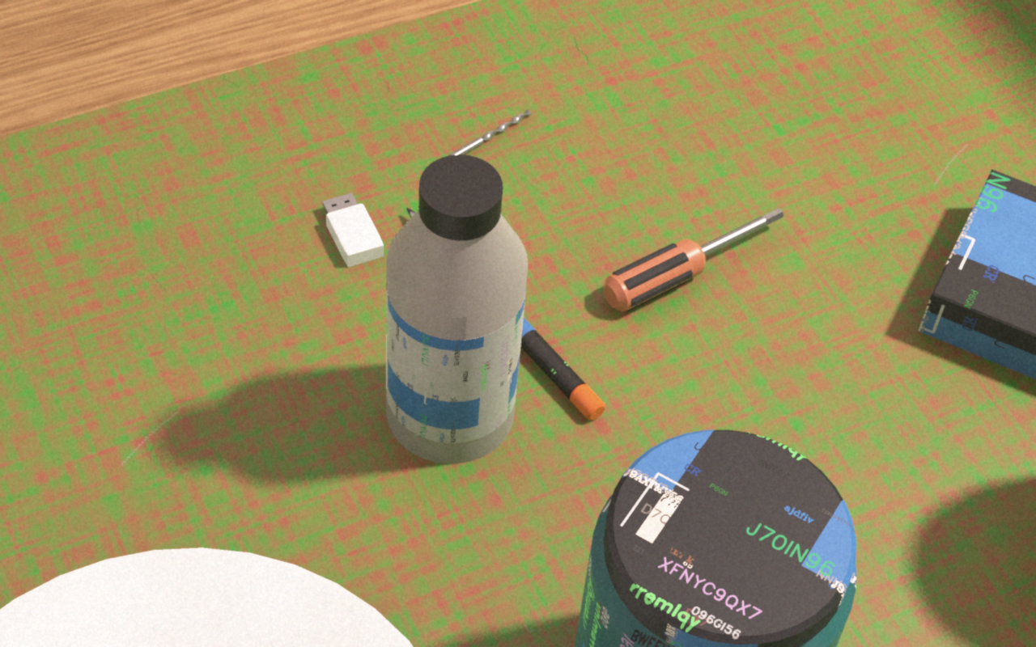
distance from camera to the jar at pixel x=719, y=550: 24.2 inches
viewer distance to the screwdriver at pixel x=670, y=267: 32.4 inches
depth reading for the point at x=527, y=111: 35.3 inches
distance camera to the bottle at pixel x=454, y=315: 27.5 inches
